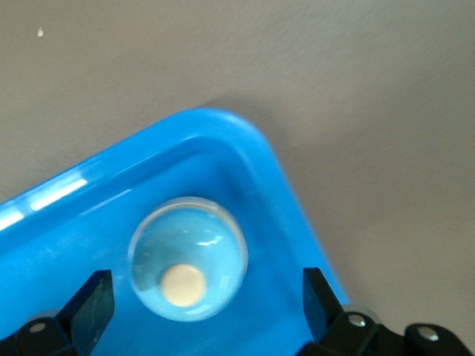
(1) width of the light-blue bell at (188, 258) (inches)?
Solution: 2.5 inches
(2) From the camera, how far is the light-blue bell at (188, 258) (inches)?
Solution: 6.0 inches
